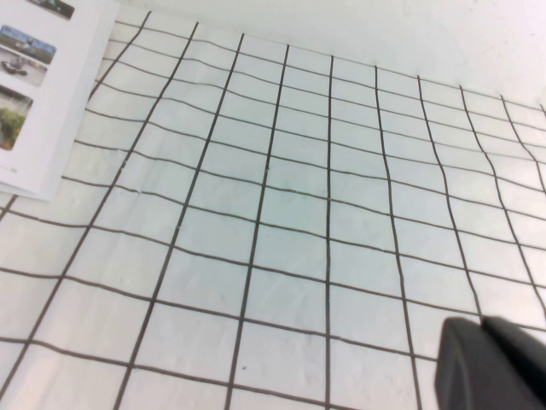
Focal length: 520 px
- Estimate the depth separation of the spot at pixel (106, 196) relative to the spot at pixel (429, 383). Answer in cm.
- 4.4 centimetres, approximately.
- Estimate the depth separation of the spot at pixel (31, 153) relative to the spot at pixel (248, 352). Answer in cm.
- 5.8 centimetres, approximately.
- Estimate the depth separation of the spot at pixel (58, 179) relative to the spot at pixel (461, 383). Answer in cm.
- 23.6 centimetres, approximately.
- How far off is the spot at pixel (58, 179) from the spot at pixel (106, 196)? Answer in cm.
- Around 3.3 centimetres, point to point.
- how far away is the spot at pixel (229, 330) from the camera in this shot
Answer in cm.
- It's about 28.2 centimetres away.
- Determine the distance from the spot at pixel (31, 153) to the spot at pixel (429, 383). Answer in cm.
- I get 27.9 centimetres.
